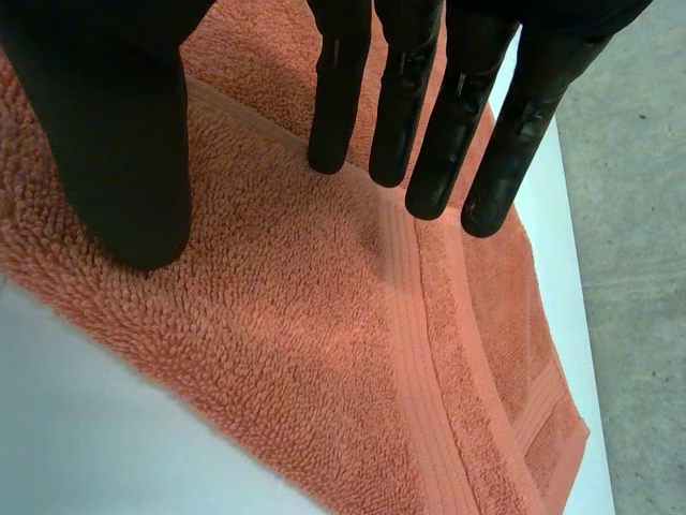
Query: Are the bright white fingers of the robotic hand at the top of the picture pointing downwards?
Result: The fingers do point downwards, but they are black rather than white.
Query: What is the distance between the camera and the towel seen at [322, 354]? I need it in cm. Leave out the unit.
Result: 14.0
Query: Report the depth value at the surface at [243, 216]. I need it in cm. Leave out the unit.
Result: 13.2
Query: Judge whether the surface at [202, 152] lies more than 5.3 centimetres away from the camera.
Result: Yes
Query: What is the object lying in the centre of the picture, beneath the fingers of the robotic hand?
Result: An orange towel
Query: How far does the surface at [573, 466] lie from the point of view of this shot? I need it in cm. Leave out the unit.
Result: 30.3
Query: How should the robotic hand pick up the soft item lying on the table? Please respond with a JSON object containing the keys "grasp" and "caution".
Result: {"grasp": "Pinch a free edge or corner between the thumb and fingers, then lift slowly.", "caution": "Avoid pressing the fingertips hard against the table or snagging the looped pile."}
